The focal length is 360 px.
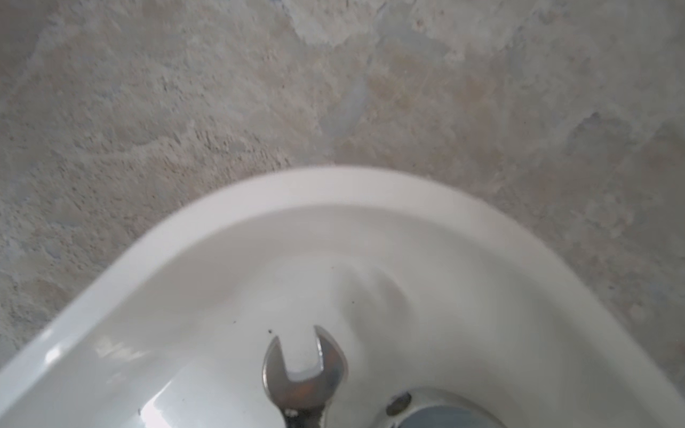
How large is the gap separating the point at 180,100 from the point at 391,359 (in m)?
0.109

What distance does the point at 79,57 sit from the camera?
0.125 meters

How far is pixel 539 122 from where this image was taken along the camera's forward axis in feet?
0.428

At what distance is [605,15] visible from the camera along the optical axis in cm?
13.5

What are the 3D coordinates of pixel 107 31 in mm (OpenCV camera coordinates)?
(-85, -61, 126)

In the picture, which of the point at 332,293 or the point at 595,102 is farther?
the point at 595,102

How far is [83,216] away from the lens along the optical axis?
0.392 ft

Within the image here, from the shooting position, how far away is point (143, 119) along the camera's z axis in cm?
12.4

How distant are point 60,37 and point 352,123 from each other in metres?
0.109

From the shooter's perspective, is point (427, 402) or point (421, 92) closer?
point (427, 402)

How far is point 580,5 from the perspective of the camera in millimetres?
135

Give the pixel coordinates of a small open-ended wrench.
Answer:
(303, 374)

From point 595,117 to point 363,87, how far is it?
7.7 centimetres

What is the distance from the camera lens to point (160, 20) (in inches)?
5.00

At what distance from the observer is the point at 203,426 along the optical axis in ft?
0.351

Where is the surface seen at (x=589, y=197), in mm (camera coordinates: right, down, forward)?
(81, -4, 129)

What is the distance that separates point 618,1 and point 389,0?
0.247ft
